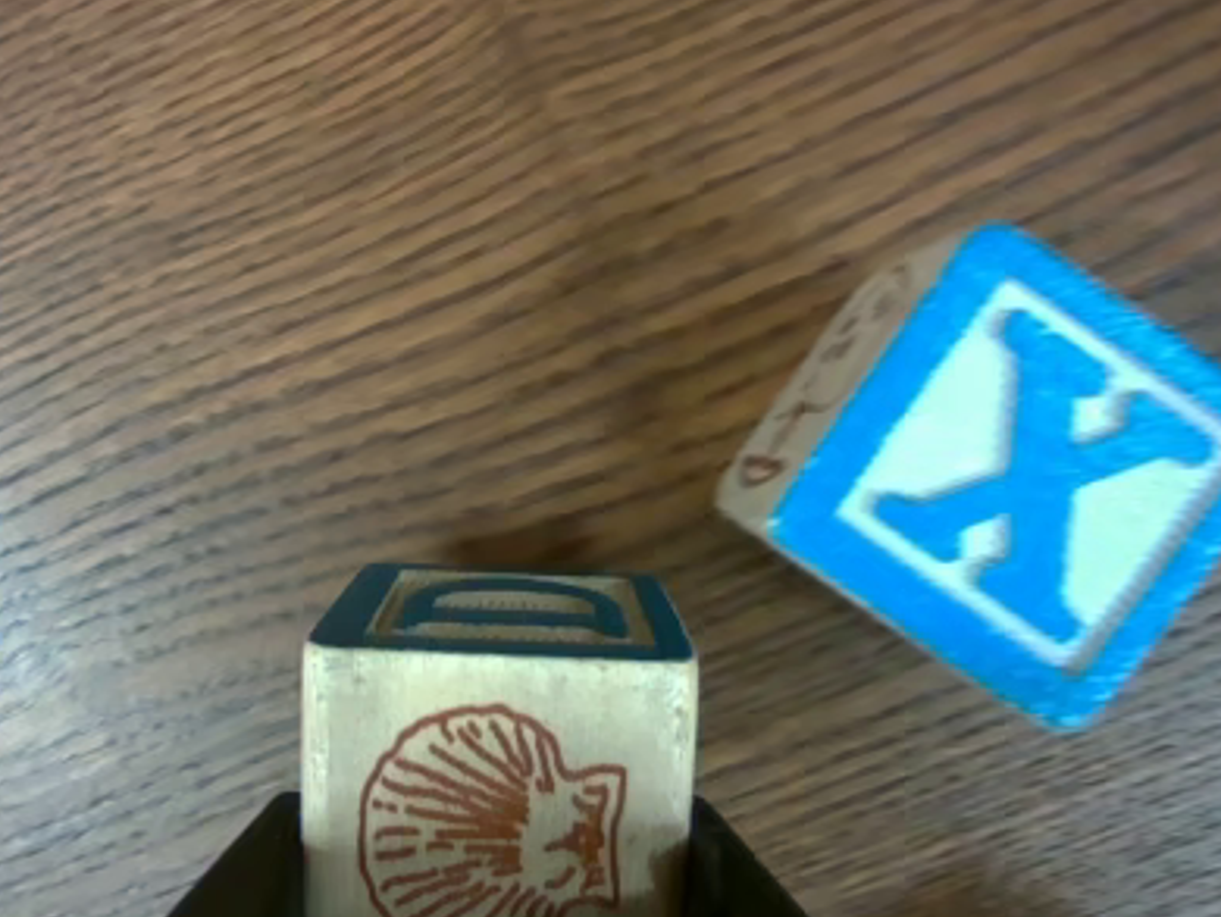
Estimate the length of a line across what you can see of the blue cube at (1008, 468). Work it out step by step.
Actual size ≈ 2.9 cm
Opposite edges: (899, 629), (1121, 302)
Size in pixels = √((1121 − 899)² + (629 − 302)²) = 395 px
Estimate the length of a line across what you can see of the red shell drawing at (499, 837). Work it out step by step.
Actual size ≈ 1.9 cm
Opposite edges: (361, 837), (615, 837)
Size in pixels = 615 − 361 = 254 px
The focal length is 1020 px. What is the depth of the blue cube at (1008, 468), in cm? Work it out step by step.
Depth = focal length × actual size / size in pixels = 1020 × 2.9 / 395 = 7.5 cm
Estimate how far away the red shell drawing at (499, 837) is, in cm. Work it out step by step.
Depth = focal length × actual size / size in pixels = 1020 × 1.9 / 254 = 7.6 cm
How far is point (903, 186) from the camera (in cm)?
10.6
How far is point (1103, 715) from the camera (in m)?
0.11
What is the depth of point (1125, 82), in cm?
10.3
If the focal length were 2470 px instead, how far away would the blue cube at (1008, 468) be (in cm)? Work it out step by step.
Depth = focal length × actual size / size in pixels = 2470 × 2.9 / 395 = 18.1 cm
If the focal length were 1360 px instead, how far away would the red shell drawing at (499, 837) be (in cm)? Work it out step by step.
Depth = focal length × actual size / size in pixels = 1360 × 1.9 / 254 = 10.2 cm
